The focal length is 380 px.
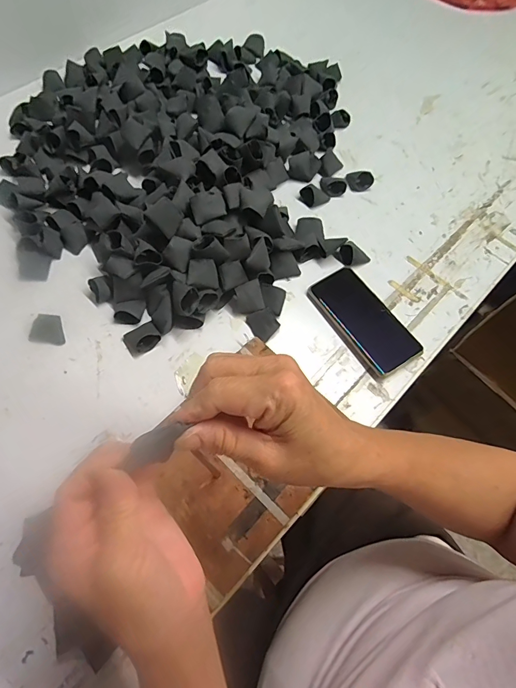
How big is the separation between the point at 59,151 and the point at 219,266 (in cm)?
36.0

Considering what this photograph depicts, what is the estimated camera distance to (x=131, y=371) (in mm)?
490

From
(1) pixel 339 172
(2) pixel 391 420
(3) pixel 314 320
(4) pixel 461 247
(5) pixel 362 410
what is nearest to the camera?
(5) pixel 362 410

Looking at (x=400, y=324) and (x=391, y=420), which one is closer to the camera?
(x=400, y=324)

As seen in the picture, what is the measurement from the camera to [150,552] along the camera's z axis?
206 millimetres

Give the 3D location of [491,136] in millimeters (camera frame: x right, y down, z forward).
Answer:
(421, -374, 693)

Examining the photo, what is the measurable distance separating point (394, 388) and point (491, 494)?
0.206 m

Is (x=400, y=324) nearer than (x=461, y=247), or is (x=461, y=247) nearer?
(x=400, y=324)

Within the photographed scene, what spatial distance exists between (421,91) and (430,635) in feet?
2.764

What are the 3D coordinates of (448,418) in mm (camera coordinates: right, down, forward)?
(479, 188, 968)

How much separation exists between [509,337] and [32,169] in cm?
120.9

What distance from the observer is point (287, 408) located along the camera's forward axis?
201mm

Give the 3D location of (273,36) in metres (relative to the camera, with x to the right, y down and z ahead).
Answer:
(0.035, -0.689, 0.862)

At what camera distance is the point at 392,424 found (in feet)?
3.896

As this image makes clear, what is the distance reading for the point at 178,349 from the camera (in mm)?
502

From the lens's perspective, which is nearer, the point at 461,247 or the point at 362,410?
the point at 362,410

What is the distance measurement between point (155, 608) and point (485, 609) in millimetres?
207

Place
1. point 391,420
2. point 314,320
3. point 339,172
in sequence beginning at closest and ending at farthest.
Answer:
point 314,320, point 339,172, point 391,420

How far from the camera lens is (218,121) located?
58.7 cm

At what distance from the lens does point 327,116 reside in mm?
671

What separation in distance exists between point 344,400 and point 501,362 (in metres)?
0.956

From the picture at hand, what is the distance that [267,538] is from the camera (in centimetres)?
40.5

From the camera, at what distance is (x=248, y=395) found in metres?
0.204
